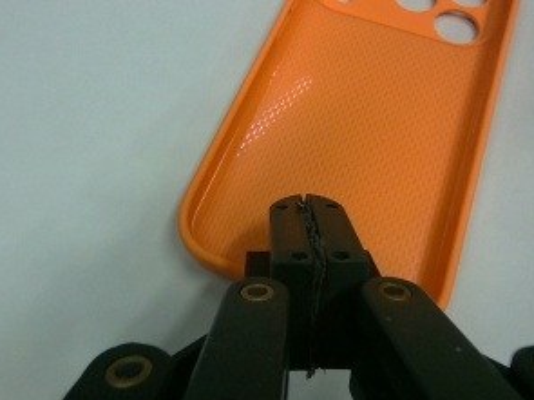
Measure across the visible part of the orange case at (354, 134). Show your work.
Physical span ~ 7.9 cm
Edges: (232, 106), (481, 164)
Span in the image = sqrt((481 - 232)**2 + (164 - 106)**2) = 256 px
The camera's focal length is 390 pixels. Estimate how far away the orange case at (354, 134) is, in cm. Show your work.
Depth = focal length * physical span / span in the image = 390 * 7.9 / 256 = 12.0 cm
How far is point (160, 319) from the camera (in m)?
0.11
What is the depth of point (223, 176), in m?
0.11
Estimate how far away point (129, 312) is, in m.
0.11
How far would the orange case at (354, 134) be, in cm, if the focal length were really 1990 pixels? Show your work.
Depth = focal length * physical span / span in the image = 1990 * 7.9 / 256 = 61.4 cm
